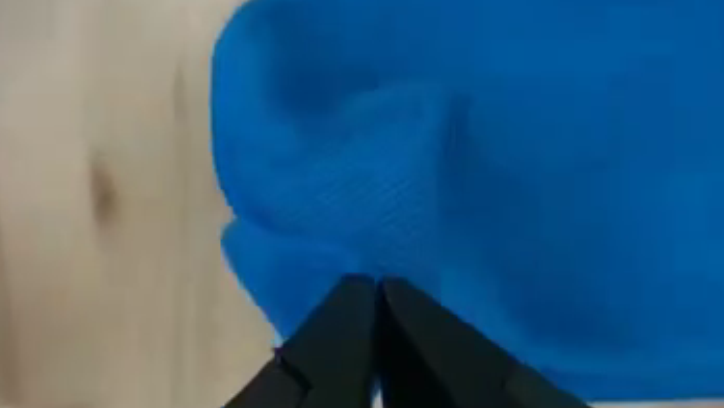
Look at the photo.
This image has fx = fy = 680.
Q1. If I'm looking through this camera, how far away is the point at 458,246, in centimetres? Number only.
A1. 21.0

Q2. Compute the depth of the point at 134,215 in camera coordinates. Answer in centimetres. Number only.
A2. 21.1

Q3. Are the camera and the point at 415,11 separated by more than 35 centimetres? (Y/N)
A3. N

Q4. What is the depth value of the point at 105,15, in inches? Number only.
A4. 7.9

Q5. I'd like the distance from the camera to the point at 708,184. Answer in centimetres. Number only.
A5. 20.9

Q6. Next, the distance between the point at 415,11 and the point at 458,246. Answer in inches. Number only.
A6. 2.8

